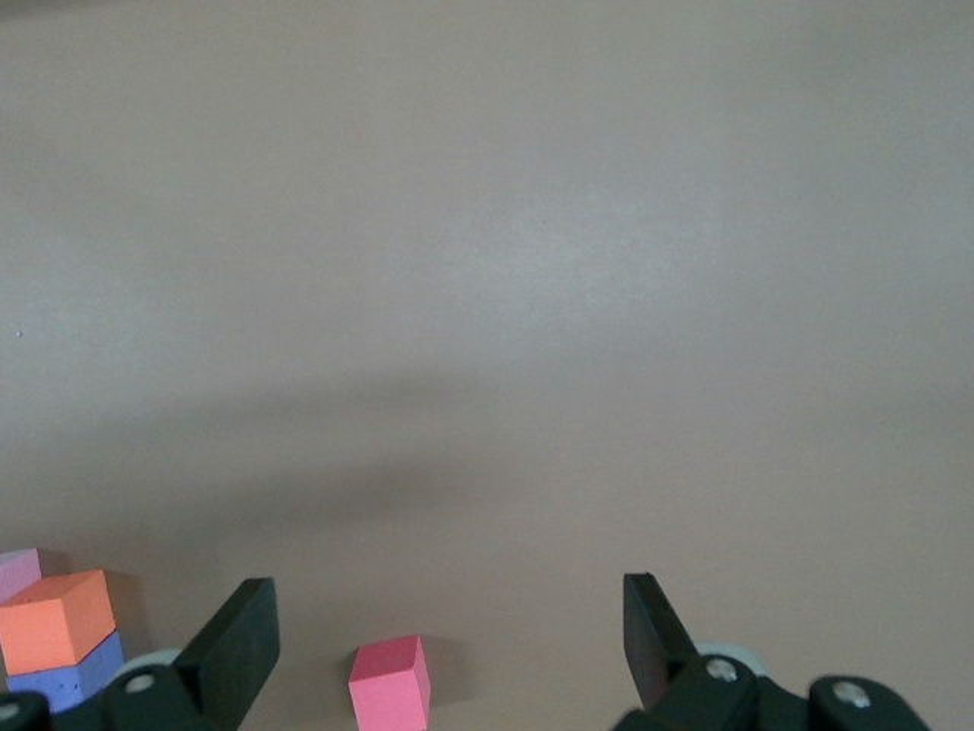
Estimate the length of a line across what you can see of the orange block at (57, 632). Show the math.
Actual span ≈ 8.3 cm
Opposite edges: (47, 577), (63, 665)
Apparent span = √((63 - 47)² + (665 - 577)²) = 89 px
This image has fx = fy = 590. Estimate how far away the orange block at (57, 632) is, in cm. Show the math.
Depth = focal length · actual span / apparent span = 590 · 8.3 / 89 = 55.0 cm
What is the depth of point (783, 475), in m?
0.57
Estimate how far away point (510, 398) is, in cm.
56.0
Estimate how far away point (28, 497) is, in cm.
55.8
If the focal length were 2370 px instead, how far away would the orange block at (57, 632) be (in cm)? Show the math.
Depth = focal length · actual span / apparent span = 2370 · 8.3 / 89 = 221.0 cm
